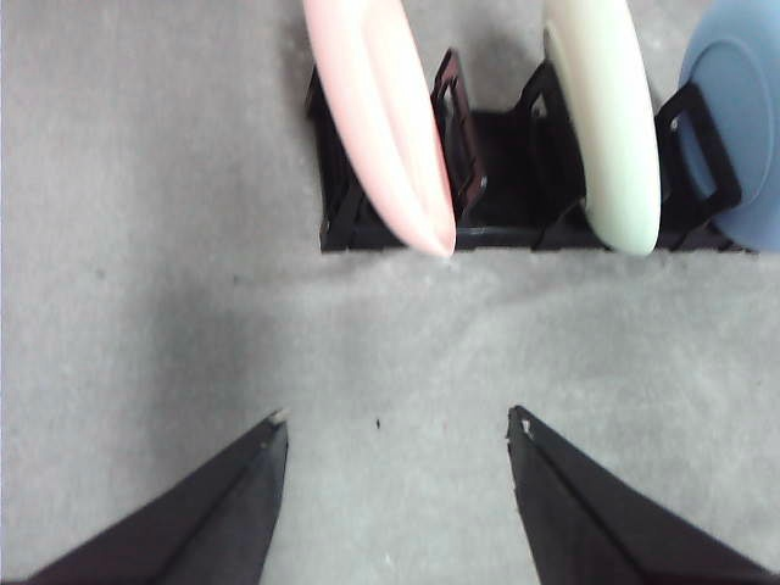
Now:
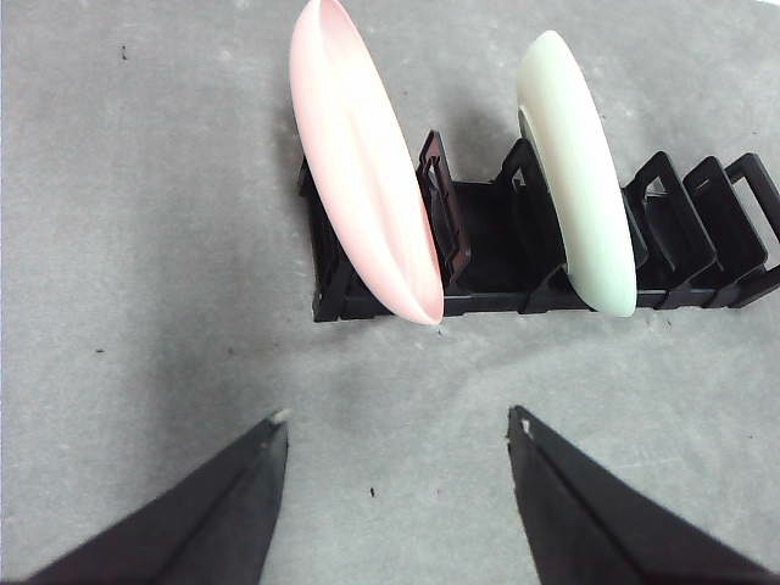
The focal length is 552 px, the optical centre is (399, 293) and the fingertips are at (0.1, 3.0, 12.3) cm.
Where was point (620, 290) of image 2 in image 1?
[641, 228]
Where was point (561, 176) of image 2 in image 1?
[588, 100]
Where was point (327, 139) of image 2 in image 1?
[342, 60]
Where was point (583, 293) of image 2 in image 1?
[600, 230]
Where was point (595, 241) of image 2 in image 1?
[619, 174]
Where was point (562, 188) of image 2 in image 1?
[588, 114]
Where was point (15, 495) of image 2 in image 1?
[17, 416]
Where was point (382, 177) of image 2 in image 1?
[396, 100]
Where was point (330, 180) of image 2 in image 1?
[345, 104]
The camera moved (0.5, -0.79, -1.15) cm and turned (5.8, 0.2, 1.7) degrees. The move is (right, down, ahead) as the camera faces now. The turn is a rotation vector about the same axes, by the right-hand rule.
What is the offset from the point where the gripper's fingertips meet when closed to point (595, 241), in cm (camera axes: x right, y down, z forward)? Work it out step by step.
Match in image 1: (619, 174)
Lens distortion: small
Without the rotation = (619, 174) rotated by (-5.8, -0.2, -1.7) degrees = (610, 225)
Disparity in y = 225 - 241 = -16 px
Pixels from centre = 225 - 293 = -68 px
Depth = (focal length · move down - pixels from centre · move ahead) / disparity = (552 · (-0.79) - (-68) · (-1.15)) / (-16) = (-436.08 - 78.2) / (-16) = -514.28 / (-16) = 32.1 cm
Right of the camera = (x - centre x) · depth / focal length = (595 - 399) · 32.1 / 552 = 11.4 cm
Down from the camera = (y - centre y) · depth / focal length = (241 - 293) · 32.1 / 552 = -3.0 cm
From the fingertips = (right, down, depth) - fingertips = (11.4, -3.0, 32.1) - (0.1, 3.0, 12.3) = (11.3, -6.0, 19.8) cm
Would the fingertips close on that exact spot? no
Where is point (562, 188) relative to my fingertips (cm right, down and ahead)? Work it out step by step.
Match in image 1: (588, 114)
Lens distortion: small
Without the rotation = (588, 114) rotated by (-5.8, -0.2, -1.7) degrees = (576, 169)
Disparity in y = 169 - 188 = -19 px
Pixels from centre = 169 - 293 = -124 px
Depth = (focal length · move down - pixels from centre · move ahead) / disparity = (552 · (-0.79) - (-124) · (-1.15)) / (-19) = (-436.08 - 142.6) / (-19) = -578.68 / (-19) = 30.5 cm
Right of the camera = (x - centre x) · depth / focal length = (562 - 399) · 30.5 / 552 = 9.0 cm
Down from the camera = (y - centre y) · depth / focal length = (188 - 293) · 30.5 / 552 = -5.8 cm
From the fingertips = (right, down, depth) - fingertips = (9.0, -5.8, 30.5) - (0.1, 3.0, 12.3) = (8.9, -8.8, 18.2) cm
Would the fingertips close on that exact spot? no
